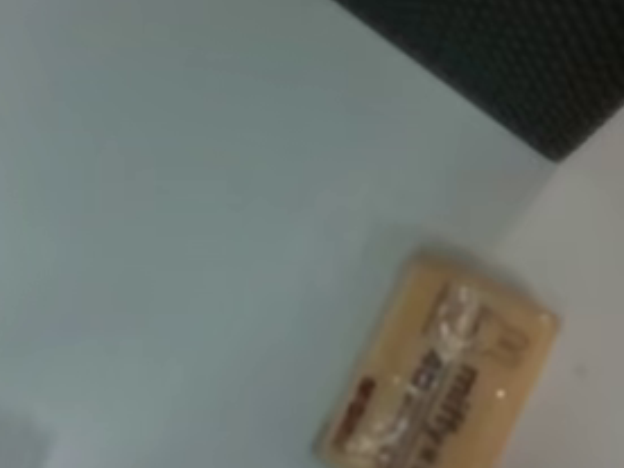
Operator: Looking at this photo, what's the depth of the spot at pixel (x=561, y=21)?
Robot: 14.2 cm.
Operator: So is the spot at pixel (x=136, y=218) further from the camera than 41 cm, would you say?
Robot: Nope.
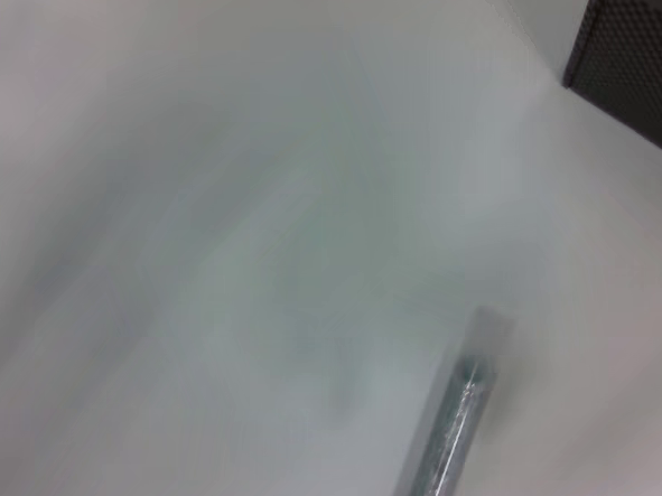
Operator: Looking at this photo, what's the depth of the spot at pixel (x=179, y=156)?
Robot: 27.0 cm.
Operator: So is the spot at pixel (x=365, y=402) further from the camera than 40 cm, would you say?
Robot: Nope.
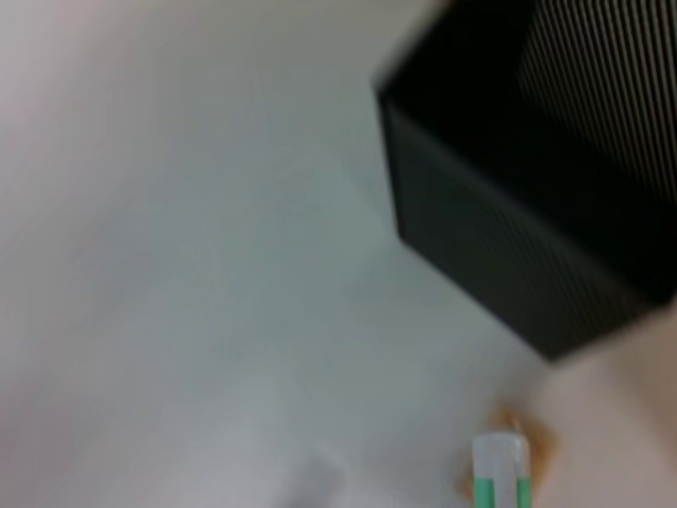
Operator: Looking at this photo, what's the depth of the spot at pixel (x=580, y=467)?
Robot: 21.5 cm.
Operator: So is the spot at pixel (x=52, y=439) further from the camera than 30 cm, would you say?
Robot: Nope.
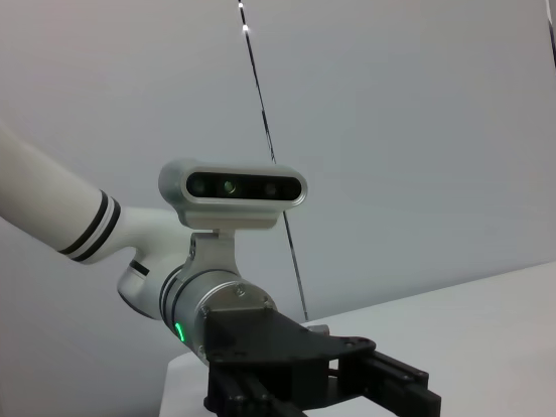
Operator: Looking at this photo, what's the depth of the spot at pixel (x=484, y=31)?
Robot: 82.3 cm.
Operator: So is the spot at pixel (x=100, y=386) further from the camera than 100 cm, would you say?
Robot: Nope.
